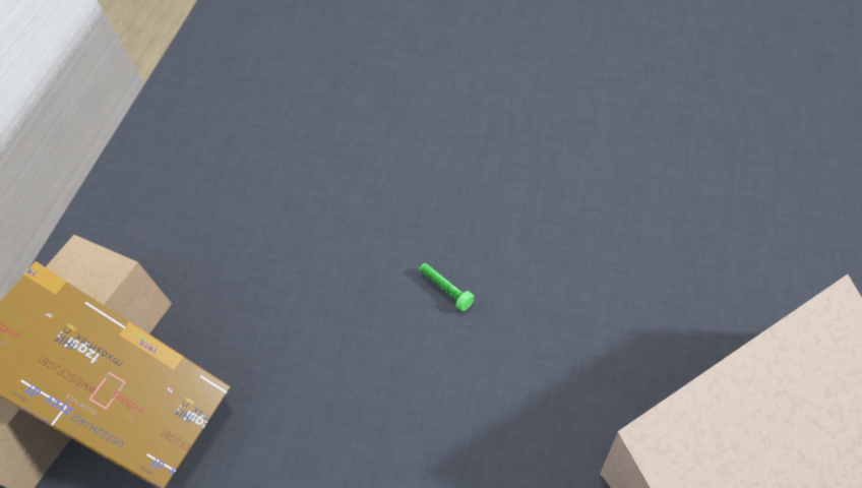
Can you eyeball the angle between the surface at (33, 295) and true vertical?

51 degrees.

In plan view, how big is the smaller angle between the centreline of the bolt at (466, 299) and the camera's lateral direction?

45 degrees.

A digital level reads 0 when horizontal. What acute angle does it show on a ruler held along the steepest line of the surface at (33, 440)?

90 degrees.

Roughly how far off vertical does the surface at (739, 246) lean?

90 degrees.

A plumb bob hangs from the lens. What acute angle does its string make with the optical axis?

34 degrees.

